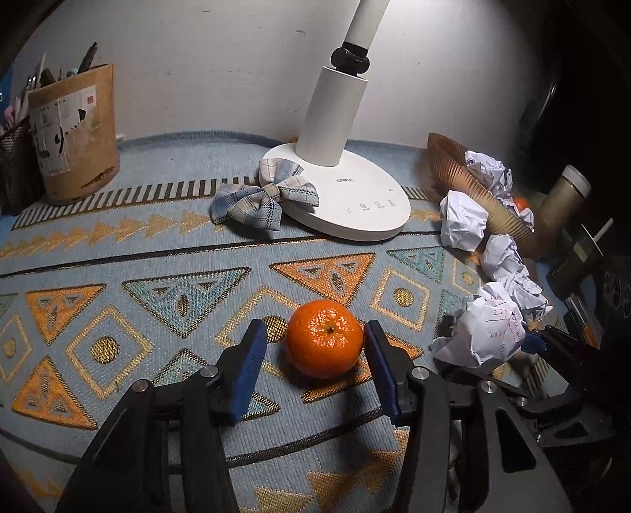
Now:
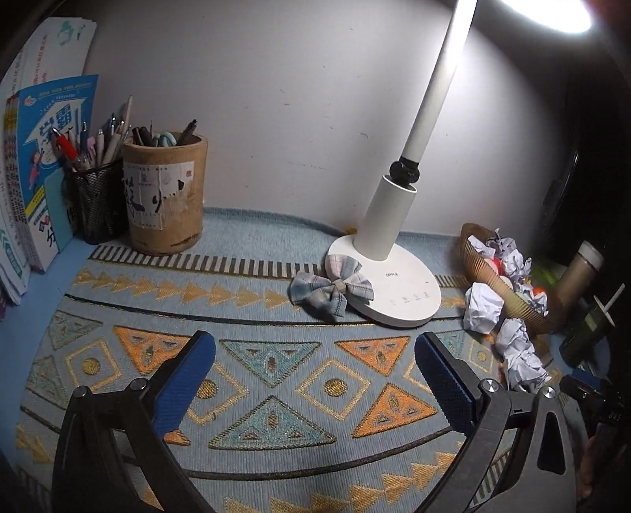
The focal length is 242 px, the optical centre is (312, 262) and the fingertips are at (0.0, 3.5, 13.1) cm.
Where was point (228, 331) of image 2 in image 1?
[133, 269]
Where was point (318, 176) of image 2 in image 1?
[247, 82]
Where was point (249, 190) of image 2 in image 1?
[169, 111]
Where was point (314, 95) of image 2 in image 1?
out of view
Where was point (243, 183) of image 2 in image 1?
[161, 105]
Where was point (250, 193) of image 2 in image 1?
[171, 114]
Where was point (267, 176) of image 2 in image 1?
[187, 91]
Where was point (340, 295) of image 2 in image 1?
[272, 202]
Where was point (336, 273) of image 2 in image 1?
[268, 179]
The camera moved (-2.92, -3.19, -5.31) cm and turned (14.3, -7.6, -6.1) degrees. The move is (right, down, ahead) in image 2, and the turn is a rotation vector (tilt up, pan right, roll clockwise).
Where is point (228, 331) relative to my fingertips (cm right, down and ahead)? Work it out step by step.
In image 1: (133, 269)
Lens distortion: too large to triangulate
Estimated depth ≈ 18.8 cm
Right of the camera ≈ -7.0 cm
Down from the camera ≈ 5.7 cm
From the fingertips = (right, down, depth) − fingertips = (-7.0, 5.7, 18.8) − (0.0, 3.5, 13.1) = (-7.0, 2.2, 5.7) cm
If I closed now, would that point be between the fingertips? no
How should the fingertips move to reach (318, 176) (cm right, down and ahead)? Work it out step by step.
In image 1: (247, 82)
Lens distortion: too large to triangulate
Estimated depth ≈ 30.7 cm
Right of the camera ≈ 0.7 cm
Down from the camera ≈ -11.4 cm
From the fingertips = (right, down, depth) − fingertips = (0.7, -11.4, 30.7) − (0.0, 3.5, 13.1) = (0.7, -14.9, 17.6) cm
If I closed now, would that point be between the fingertips? no
